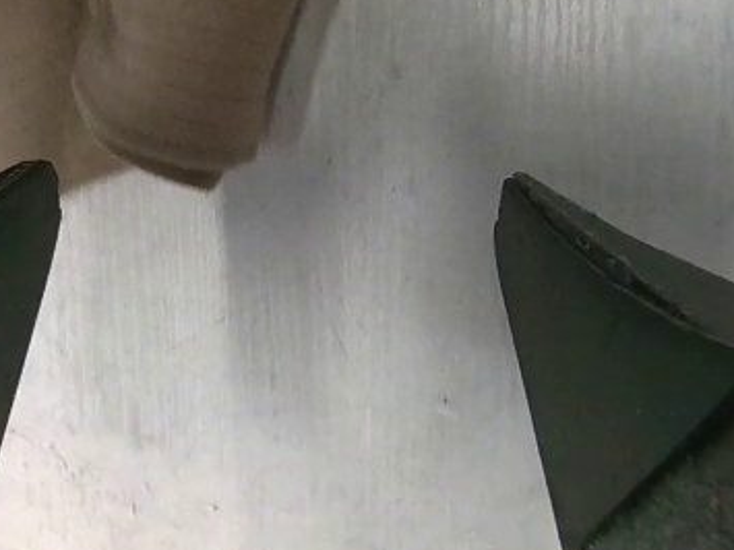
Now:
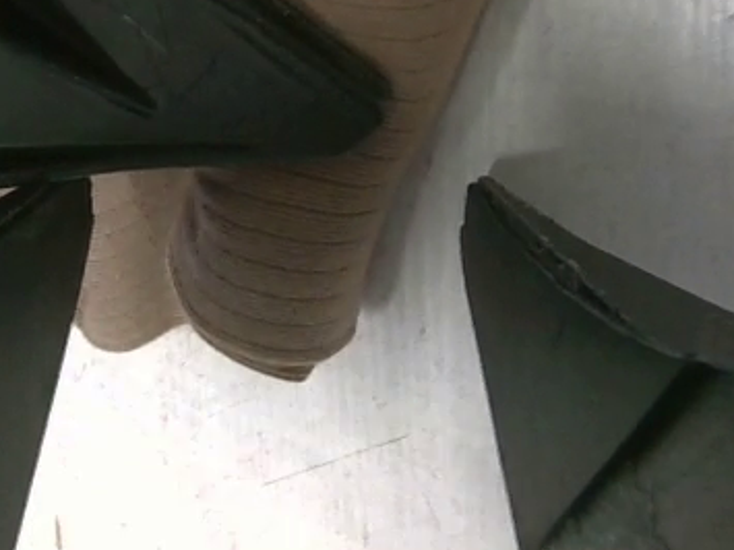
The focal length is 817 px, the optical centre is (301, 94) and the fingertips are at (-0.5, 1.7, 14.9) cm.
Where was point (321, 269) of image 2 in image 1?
[234, 68]
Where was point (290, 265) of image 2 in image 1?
[205, 62]
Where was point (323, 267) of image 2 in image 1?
[236, 66]
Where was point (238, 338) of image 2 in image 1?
[149, 136]
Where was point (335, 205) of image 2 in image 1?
[250, 3]
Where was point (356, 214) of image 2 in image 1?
[267, 14]
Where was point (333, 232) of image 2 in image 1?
[247, 30]
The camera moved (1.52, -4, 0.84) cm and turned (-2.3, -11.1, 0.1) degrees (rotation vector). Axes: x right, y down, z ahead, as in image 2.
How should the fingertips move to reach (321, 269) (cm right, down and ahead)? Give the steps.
Same point in image 1: (234, 68)
Lens distortion: small
Without the rotation = (234, 68) rotated by (2.3, 11.1, -0.1) degrees = (393, 35)
Disparity in y = 35 - 269 = -234 px
Pixels from centre = 35 - 94 = -59 px
Depth = (focal length * move down - pixels from centre * move ahead) / disparity = (817 * (-4) - (-59) * 0.84) / (-234) = (-3268 - (-49.56)) / (-234) = -3218.44 / (-234) = 13.8 cm
Right of the camera = (x - centre x) * depth / focal length = (321 - 301) * 13.8 / 817 = 0.3 cm
Down from the camera = (y - centre y) * depth / focal length = (269 - 94) * 13.8 / 817 = 3.0 cm
From the fingertips = (right, down, depth) - fingertips = (0.3, 3.0, 13.8) - (-0.5, 1.7, 14.9) = (0.8, 1.3, -1.1) cm
Between the fingers? yes
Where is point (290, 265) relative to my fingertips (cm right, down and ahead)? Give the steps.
Same point in image 1: (205, 62)
Lens distortion: small
Without the rotation = (205, 62) rotated by (2.3, 11.1, -0.1) degrees = (364, 29)
Disparity in y = 29 - 265 = -236 px
Pixels from centre = 29 - 94 = -65 px
Depth = (focal length * move down - pixels from centre * move ahead) / disparity = (817 * (-4) - (-65) * 0.84) / (-236) = (-3268 - (-54.6)) / (-236) = -3213.4 / (-236) = 13.6 cm
Right of the camera = (x - centre x) * depth / focal length = (290 - 301) * 13.6 / 817 = -0.2 cm
Down from the camera = (y - centre y) * depth / focal length = (265 - 94) * 13.6 / 817 = 2.8 cm
From the fingertips = (right, down, depth) - fingertips = (-0.2, 2.8, 13.6) - (-0.5, 1.7, 14.9) = (0.3, 1.1, -1.3) cm
Between the fingers? yes
